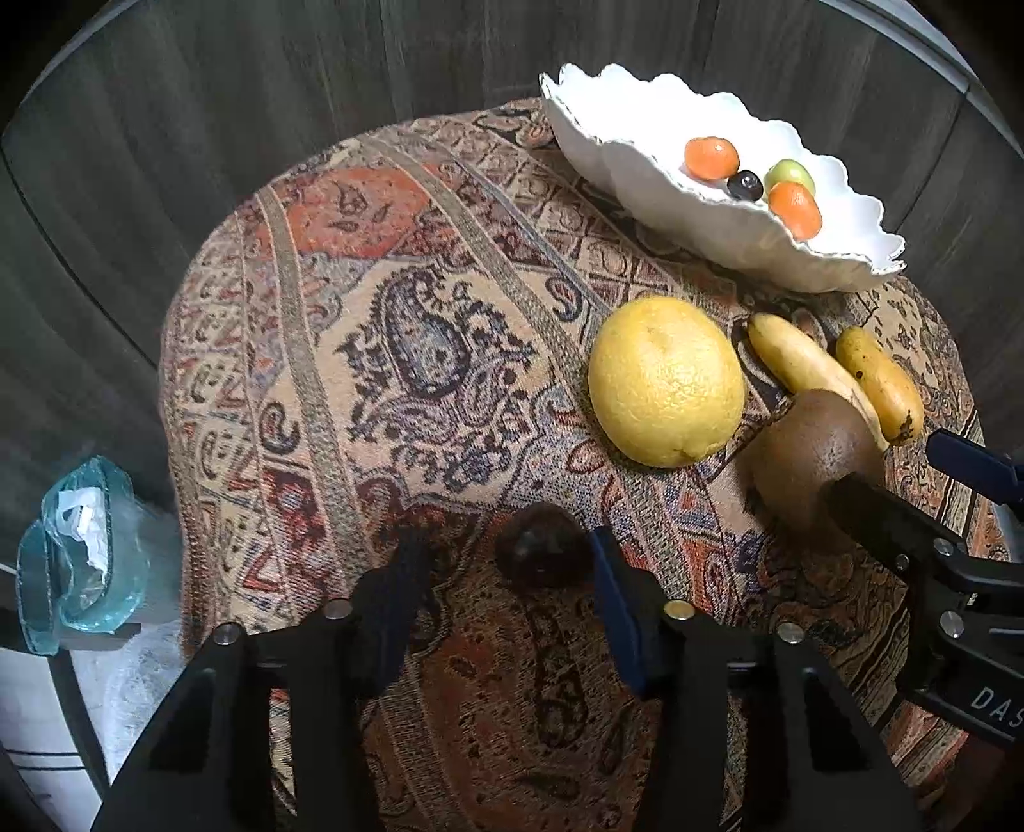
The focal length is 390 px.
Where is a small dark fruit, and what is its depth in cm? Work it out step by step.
Pixel: (542, 550)
Edges: (541, 502), (544, 587)
Apparent size = √((544 − 541)² + (587 − 502)²) = 85 px
Physical size ≈ 2.6 cm
Distance from the camera = focal length × physical size / apparent size = 390 × 2.6 / 85 = 11.9 cm
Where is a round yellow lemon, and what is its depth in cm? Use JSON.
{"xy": [666, 377], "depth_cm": 10.5}
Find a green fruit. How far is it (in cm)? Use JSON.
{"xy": [784, 171], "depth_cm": 20.1}
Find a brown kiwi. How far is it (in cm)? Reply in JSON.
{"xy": [823, 440], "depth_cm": 10.1}
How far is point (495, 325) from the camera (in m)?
0.167
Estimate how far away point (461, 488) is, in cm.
13.6
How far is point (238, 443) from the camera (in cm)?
13.8
